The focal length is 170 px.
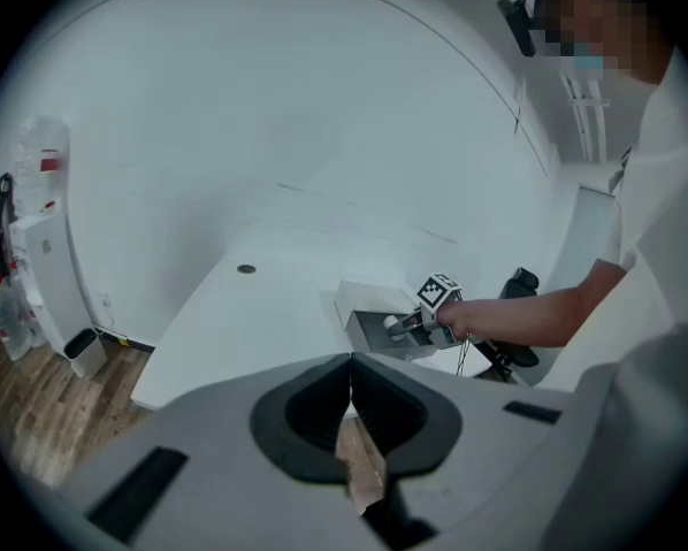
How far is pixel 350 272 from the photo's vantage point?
0.813 metres

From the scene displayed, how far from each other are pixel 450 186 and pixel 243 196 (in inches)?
37.68

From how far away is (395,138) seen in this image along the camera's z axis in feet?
1.926

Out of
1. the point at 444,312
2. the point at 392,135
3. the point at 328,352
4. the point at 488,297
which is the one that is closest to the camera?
the point at 444,312

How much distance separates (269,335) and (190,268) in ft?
1.859

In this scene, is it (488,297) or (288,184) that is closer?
(288,184)

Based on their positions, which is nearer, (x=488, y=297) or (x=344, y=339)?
(x=344, y=339)

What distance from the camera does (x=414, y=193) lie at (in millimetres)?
720

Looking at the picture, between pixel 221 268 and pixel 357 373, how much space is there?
0.604m

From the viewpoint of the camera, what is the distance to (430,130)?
0.595m

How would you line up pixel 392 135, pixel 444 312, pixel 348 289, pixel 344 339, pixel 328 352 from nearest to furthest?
pixel 444 312, pixel 328 352, pixel 344 339, pixel 348 289, pixel 392 135

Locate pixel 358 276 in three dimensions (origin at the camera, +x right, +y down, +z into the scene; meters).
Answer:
(0.067, 0.006, 0.807)

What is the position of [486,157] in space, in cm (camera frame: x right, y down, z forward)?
(83.4, -69.3, 71.3)

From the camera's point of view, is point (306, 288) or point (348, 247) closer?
point (306, 288)

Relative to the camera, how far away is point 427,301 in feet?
1.136

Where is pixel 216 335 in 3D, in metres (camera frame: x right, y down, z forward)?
(-0.263, 0.126, 0.306)

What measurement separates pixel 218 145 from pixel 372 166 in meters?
0.592

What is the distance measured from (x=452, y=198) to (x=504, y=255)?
0.926m

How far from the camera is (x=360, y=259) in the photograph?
79.8 cm

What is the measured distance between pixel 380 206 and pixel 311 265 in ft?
1.296

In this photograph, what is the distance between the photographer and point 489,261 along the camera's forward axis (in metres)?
1.115

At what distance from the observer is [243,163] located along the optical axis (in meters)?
0.503

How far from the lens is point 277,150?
515 millimetres
